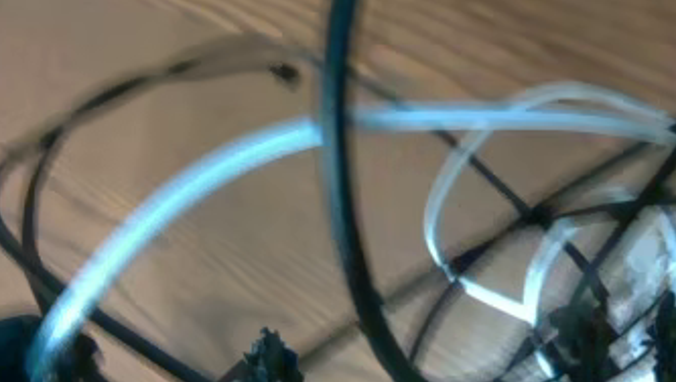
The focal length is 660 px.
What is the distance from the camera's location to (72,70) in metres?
0.671

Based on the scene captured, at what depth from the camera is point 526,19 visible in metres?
0.363

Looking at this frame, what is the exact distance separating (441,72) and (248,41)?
177 mm

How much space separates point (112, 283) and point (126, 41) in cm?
21.3

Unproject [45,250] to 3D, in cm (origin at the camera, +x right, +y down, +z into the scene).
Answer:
(-27.5, 5.5, 69.6)

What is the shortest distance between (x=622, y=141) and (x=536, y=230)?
7.0 cm

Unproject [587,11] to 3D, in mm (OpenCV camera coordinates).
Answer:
(136, -98, 339)

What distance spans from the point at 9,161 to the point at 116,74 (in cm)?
20.0

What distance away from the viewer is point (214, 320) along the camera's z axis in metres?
0.538

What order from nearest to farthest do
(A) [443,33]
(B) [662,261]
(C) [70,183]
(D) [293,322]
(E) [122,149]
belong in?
1. (B) [662,261]
2. (A) [443,33]
3. (D) [293,322]
4. (E) [122,149]
5. (C) [70,183]

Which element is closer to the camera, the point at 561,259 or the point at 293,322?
the point at 561,259

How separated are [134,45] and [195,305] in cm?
23.4

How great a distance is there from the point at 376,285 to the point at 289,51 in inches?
7.10

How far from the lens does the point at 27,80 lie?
724 millimetres

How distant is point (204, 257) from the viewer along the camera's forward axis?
54.6 centimetres

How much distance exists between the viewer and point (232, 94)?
0.525 m

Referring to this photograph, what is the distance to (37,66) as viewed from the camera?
71.3cm

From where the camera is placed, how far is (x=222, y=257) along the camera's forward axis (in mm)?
532

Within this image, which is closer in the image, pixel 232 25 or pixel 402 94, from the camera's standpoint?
pixel 402 94

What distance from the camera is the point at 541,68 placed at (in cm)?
35.8

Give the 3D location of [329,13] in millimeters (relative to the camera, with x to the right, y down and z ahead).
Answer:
(-4, -121, 449)

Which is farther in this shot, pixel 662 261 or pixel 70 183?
pixel 70 183

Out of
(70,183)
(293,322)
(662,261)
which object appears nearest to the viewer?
(662,261)
